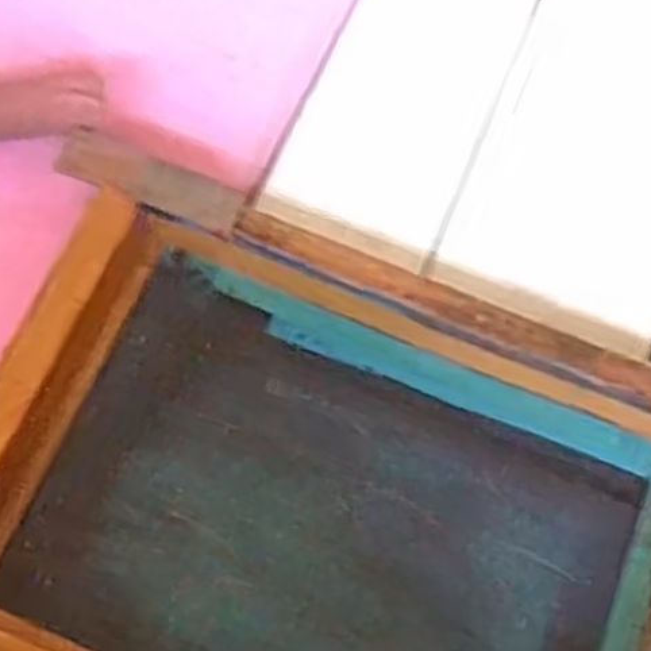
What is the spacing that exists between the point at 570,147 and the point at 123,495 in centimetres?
41.1

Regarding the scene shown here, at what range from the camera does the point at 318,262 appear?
70.4 cm

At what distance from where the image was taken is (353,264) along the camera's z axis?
70.7 centimetres

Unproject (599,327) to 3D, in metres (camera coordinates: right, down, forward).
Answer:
(0.182, 0.004, 0.736)

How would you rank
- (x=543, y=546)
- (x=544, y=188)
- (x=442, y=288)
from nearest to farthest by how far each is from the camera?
(x=543, y=546)
(x=442, y=288)
(x=544, y=188)

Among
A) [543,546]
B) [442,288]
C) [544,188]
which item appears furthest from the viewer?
[544,188]

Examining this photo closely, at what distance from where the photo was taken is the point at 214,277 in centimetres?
68.8

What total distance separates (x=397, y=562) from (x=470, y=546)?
0.046 meters

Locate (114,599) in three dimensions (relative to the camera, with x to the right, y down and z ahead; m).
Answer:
(-0.131, 0.170, 0.628)

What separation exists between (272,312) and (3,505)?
214 millimetres

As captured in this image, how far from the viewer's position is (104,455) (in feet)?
2.131

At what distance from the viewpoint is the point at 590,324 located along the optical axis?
73.6 cm

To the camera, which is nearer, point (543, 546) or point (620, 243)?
point (543, 546)

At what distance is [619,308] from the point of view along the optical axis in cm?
74.1

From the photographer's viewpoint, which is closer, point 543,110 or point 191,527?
point 191,527

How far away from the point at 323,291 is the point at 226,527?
16.9cm

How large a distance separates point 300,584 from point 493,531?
0.404 feet

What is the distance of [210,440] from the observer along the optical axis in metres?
0.667

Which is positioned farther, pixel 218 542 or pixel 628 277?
pixel 628 277

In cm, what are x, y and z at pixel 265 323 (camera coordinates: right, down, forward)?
(-4.0, -0.1, 69.0)

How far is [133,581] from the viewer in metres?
0.635

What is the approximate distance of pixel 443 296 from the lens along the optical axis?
706 mm

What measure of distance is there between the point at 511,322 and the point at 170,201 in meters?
0.236
